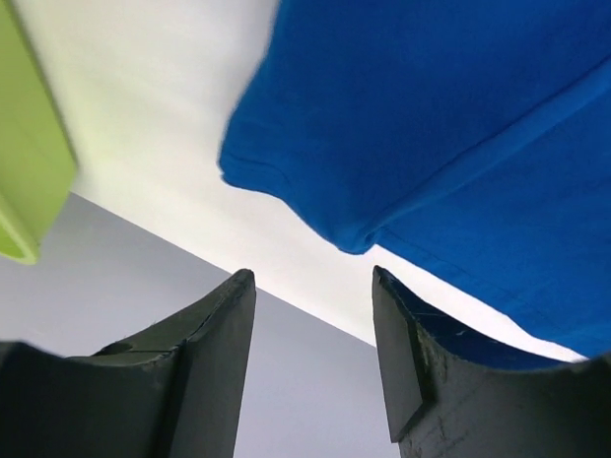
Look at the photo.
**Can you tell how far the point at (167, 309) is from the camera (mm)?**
398 millimetres

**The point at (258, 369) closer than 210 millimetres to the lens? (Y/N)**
N

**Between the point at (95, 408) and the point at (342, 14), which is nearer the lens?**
The point at (95, 408)

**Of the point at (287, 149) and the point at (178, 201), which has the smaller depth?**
The point at (287, 149)

